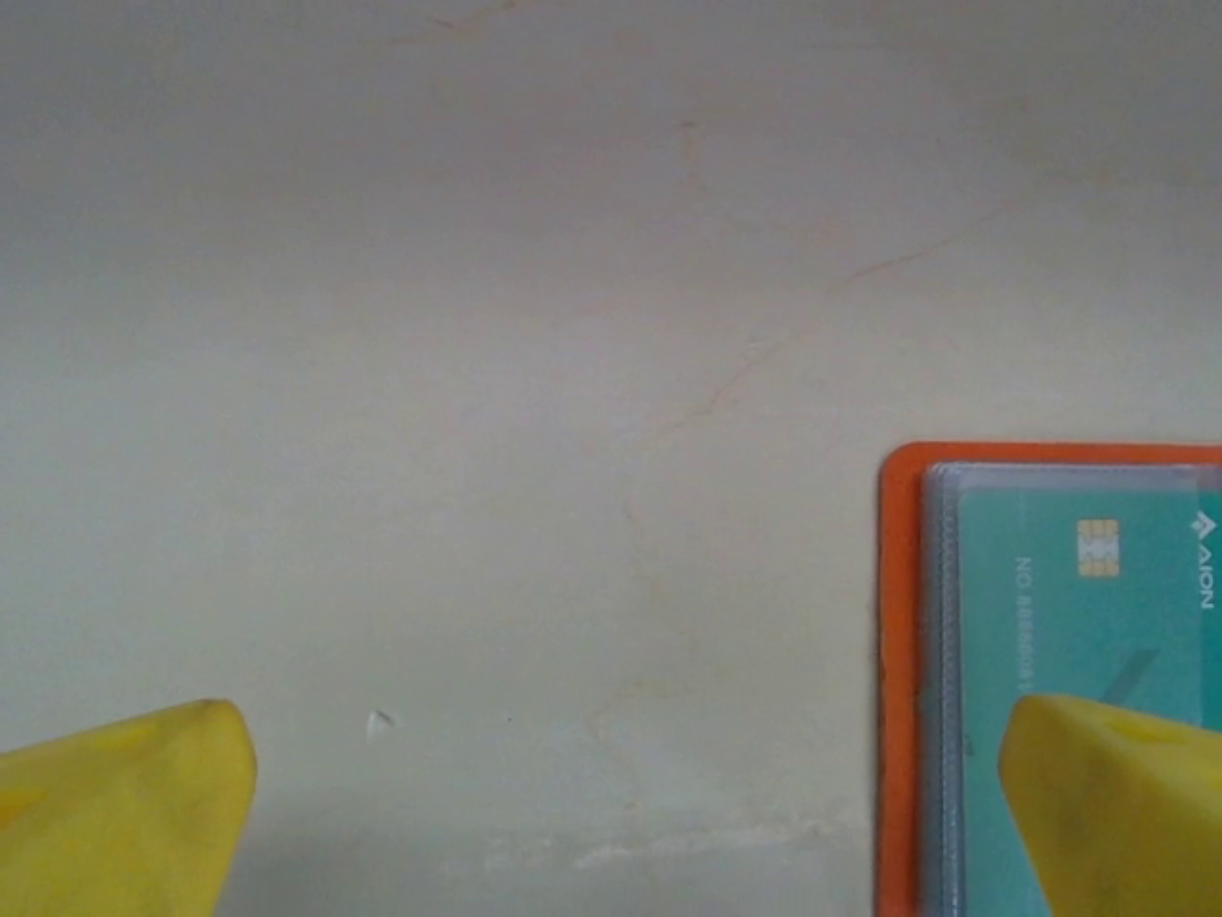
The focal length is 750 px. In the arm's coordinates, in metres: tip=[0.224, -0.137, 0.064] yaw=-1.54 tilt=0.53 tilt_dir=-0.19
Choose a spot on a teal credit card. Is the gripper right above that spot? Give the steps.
Teal credit card: at (1089, 600)
Going straight down, the gripper lands at: (592, 657)
Offset right in the picture ≈ 0.096 m
Offset up in the picture ≈ 0.009 m
Picture right, in the arm's axes = (cos(yaw), sin(yaw)) = (cos(-1.54), sin(-1.54)) = (0.031, -1.000)
Picture up, in the arm's axes = (-sin(yaw), cos(yaw)) = (1.000, 0.031)
Move = offset right · picture right + offset up · picture up = 0.096 · (0.031, -1.000) + 0.009 · (1.000, 0.031) = (0.012, -0.096) m
Target = tip + move = (0.224, -0.137) + (0.012, -0.096) = (0.236, -0.233) m
Length of the move = √(0.012² + (-0.096)²) = 0.097 m
Lined up (within 0.02 m)? 0.097 ≥ 0.02, so no
